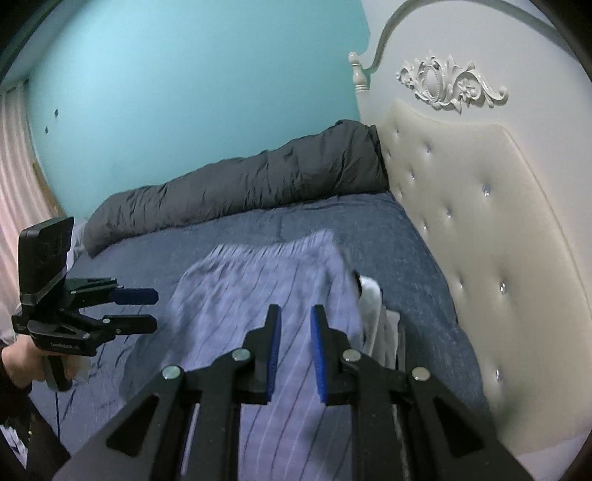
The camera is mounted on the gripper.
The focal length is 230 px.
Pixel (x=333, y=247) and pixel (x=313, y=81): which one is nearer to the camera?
pixel (x=333, y=247)
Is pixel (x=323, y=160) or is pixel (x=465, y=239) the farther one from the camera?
pixel (x=323, y=160)
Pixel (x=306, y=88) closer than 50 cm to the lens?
no
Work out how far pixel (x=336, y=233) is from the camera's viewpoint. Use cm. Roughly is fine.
about 65 cm
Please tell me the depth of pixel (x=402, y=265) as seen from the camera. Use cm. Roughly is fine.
about 47 cm
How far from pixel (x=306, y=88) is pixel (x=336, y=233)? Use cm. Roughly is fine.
about 72 cm
